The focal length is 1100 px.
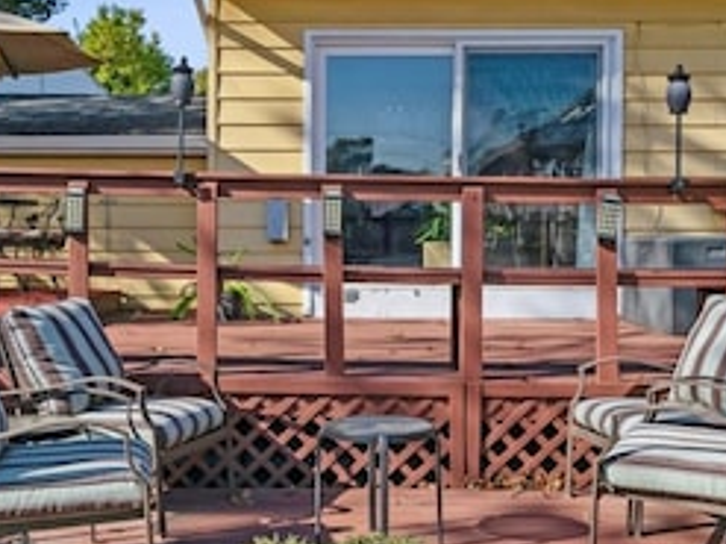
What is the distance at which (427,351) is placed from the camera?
6.29 metres

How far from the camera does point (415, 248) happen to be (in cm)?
798

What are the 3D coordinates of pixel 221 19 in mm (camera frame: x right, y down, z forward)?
(-1029, -1836, 7889)

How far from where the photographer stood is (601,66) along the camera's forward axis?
8.06 meters

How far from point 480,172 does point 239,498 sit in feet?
12.1

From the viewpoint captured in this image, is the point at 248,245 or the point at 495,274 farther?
the point at 248,245

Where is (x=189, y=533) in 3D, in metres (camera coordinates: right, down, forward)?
(-0.70, 1.05, 4.43)

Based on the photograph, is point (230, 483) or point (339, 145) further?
point (339, 145)

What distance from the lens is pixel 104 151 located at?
902 centimetres

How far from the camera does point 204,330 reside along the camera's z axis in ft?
16.9

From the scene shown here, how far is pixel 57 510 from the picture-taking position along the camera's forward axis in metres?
3.53

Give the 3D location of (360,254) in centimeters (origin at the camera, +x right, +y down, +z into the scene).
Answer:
(-3, -13, 792)

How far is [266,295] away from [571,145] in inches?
98.3

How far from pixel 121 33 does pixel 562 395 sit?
3170 centimetres

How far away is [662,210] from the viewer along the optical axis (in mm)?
8081

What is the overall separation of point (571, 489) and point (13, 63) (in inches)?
225

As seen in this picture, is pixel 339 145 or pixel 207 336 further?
pixel 339 145

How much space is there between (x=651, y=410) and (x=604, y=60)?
13.7 ft

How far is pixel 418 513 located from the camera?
4781 mm

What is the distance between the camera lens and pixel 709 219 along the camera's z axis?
8110 mm

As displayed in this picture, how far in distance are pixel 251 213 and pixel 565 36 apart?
2.60 m
